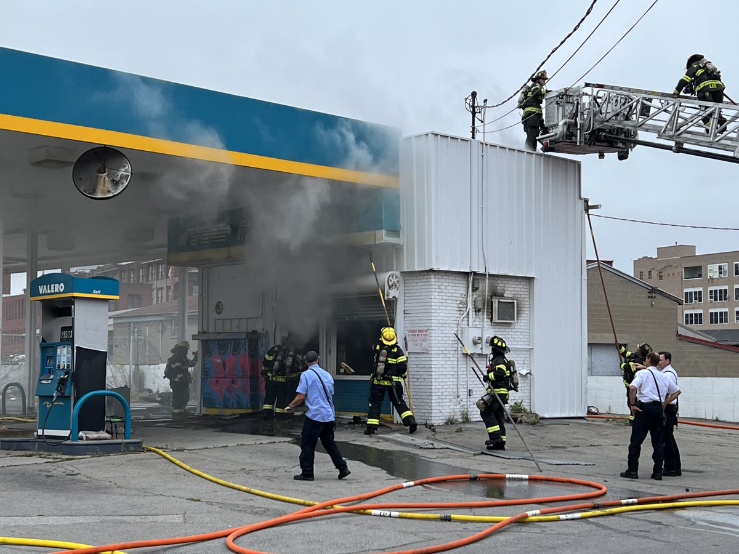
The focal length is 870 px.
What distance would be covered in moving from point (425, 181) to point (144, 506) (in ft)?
28.8

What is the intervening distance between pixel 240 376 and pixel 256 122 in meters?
7.51

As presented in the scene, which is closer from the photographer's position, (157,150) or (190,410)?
(157,150)

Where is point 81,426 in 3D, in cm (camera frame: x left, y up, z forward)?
(412, -214, 1250)

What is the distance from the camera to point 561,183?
18.0m

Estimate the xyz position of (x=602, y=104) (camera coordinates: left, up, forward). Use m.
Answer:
(-4.85, 3.60, 18.17)

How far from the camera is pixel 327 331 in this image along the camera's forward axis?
1809 centimetres

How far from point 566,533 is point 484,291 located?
9.09 m

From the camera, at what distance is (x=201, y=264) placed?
19.6 meters

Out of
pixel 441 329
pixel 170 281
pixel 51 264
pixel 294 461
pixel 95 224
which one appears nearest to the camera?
pixel 294 461

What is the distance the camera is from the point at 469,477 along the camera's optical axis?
1033 centimetres

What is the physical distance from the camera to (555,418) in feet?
57.8

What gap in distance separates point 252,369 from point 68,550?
12.6m

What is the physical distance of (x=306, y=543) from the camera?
7.14 m

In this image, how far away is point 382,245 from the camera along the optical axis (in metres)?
16.1

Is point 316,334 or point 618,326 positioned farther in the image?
point 618,326

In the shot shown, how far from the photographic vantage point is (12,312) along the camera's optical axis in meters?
66.1

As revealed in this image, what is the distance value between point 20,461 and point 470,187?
9154 millimetres

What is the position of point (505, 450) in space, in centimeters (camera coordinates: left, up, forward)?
(-207, -263, 1321)

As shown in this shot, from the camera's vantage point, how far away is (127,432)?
486 inches

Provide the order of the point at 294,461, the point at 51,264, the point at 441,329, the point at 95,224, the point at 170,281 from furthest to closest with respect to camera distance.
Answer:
the point at 170,281
the point at 51,264
the point at 95,224
the point at 441,329
the point at 294,461

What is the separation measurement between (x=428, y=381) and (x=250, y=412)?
204 inches
